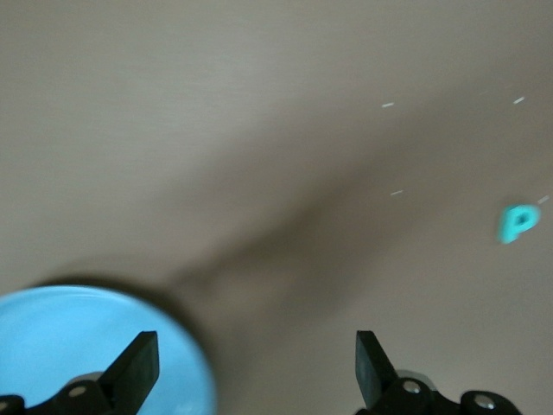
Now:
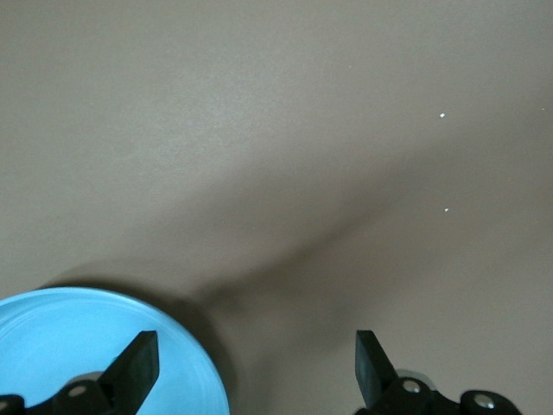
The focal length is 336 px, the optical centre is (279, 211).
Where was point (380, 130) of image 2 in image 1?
[322, 124]
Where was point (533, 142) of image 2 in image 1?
[469, 125]
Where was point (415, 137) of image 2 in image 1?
[355, 127]
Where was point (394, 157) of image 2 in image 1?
[337, 148]
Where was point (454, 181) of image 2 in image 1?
[395, 167]
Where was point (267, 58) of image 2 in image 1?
[208, 61]
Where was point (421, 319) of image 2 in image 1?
[371, 293]
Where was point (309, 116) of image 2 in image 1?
[253, 114]
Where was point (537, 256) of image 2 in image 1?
[476, 230]
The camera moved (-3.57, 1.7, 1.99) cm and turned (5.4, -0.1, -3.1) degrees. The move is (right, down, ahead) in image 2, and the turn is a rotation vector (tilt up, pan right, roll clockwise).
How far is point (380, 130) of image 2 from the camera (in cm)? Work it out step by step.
Match in image 1: (322, 124)
Lens distortion: small
Without the rotation = (322, 124) rotated by (-5.4, 0.1, 3.1) degrees = (325, 159)
Disparity in x = 325 − 380 = -55 px
Pixels from centre = 325 − 279 = 46 px
Depth = (focal length × move right − pixels from centre × move ahead) ÷ disparity = (336 × (-3.57) − 46 × 1.99) ÷ (-55) = (-1199.52 − 91.54) ÷ (-55) = -1291.06 ÷ (-55) = 23.5 cm
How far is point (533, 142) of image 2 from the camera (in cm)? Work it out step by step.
Match in image 1: (469, 125)
Lens distortion: small
Without the rotation = (469, 125) rotated by (-5.4, 0.1, 3.1) degrees = (470, 168)
Disparity in x = 470 − 533 = -63 px
Pixels from centre = 470 − 279 = 191 px
Depth = (focal length × move right − pixels from centre × move ahead) ÷ disparity = (336 × (-3.57) − 191 × 1.99) ÷ (-63) = (-1199.52 − 380.09) ÷ (-63) = -1579.61 ÷ (-63) = 25.1 cm
